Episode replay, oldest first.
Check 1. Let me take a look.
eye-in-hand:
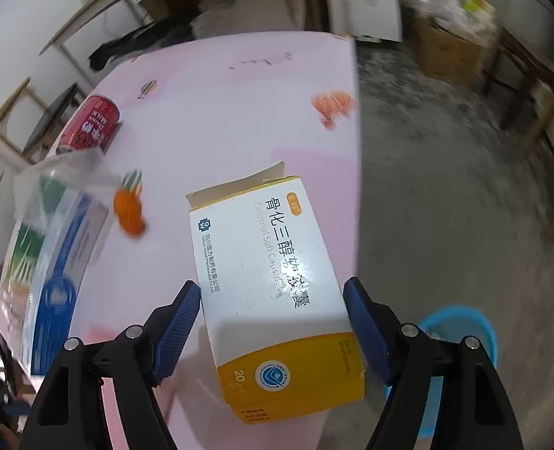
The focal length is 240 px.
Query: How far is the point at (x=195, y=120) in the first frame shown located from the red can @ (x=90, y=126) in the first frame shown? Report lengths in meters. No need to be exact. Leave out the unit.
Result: 0.15
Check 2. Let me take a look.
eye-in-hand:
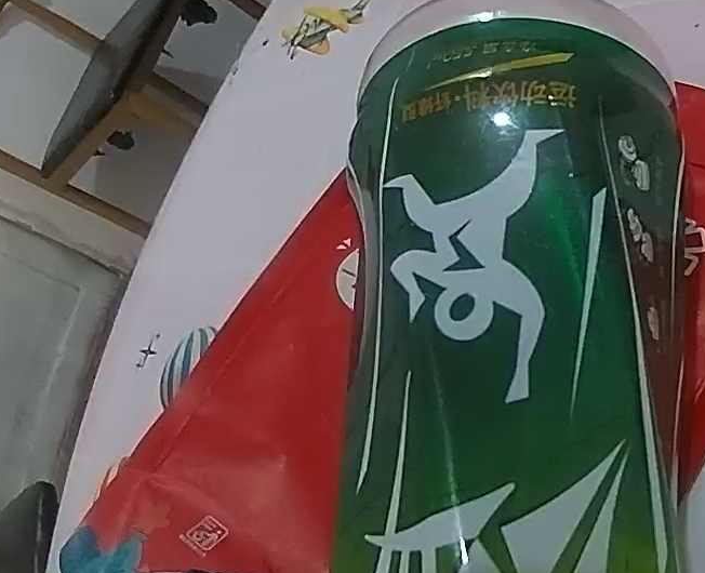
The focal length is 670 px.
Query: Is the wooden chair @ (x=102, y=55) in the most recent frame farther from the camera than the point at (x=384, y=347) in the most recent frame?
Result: Yes.
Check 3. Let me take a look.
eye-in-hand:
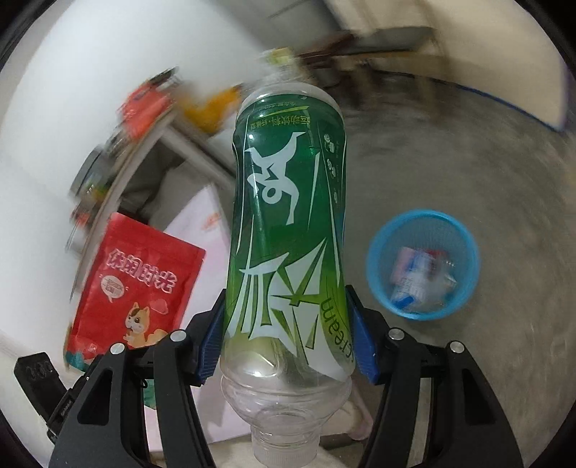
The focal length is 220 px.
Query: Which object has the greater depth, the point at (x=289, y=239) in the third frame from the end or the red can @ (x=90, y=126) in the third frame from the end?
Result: red can @ (x=90, y=126) in the third frame from the end
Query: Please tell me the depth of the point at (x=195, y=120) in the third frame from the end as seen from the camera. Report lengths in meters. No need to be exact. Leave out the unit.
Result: 0.23
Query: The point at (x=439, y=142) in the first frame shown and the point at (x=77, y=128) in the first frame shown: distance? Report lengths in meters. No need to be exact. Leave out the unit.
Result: 1.00
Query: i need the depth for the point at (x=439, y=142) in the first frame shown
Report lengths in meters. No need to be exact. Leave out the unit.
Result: 0.70
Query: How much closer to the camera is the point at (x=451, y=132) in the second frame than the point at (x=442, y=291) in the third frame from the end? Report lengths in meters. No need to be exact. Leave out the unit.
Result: 0.41
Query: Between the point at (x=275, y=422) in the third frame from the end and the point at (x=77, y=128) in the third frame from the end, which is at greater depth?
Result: point at (x=77, y=128) in the third frame from the end
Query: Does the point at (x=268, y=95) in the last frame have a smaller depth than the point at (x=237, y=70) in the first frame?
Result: Yes.
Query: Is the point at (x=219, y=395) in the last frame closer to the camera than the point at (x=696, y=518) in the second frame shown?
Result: No.
